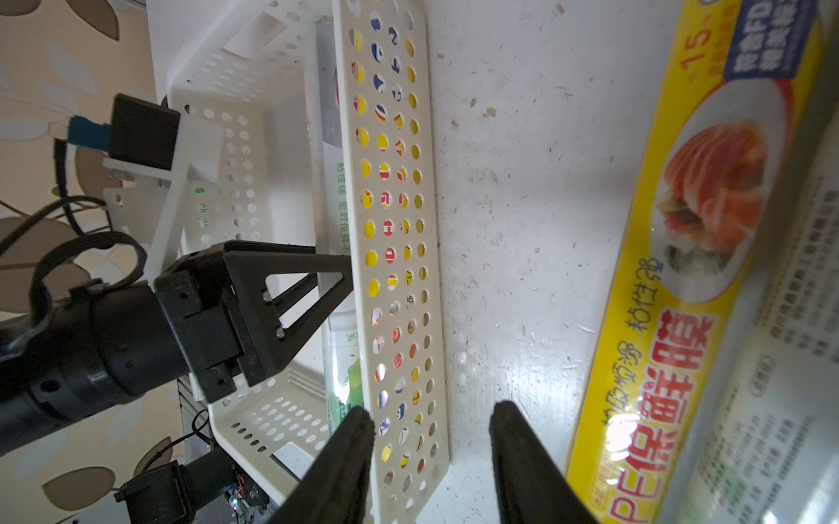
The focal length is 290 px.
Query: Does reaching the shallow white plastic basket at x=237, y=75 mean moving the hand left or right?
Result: Hmm, left.
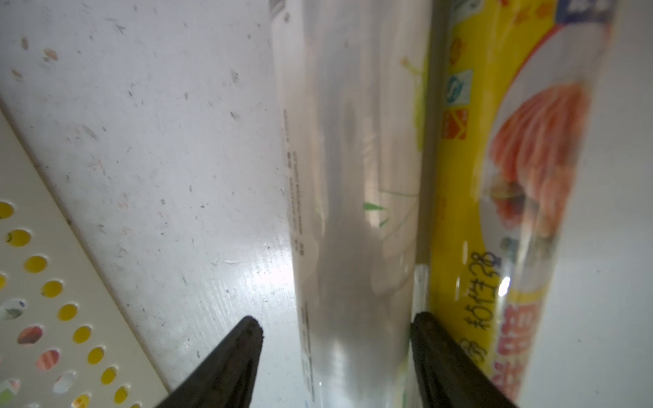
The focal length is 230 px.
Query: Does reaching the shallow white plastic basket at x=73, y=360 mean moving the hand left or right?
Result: Hmm, left.
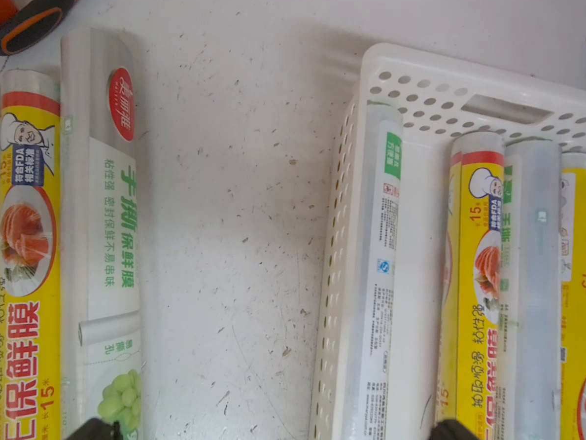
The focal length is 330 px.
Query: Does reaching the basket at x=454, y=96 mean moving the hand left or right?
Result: Hmm, right.
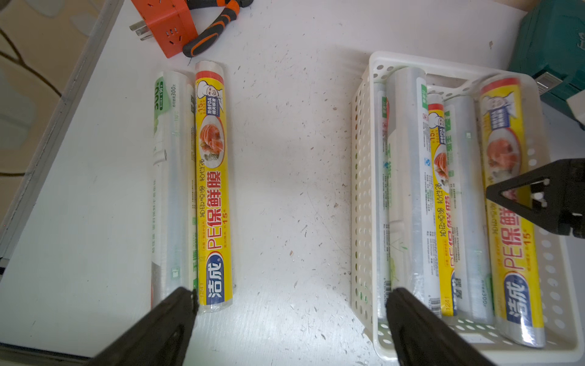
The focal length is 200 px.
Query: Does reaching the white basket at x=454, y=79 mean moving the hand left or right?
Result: Hmm, right.
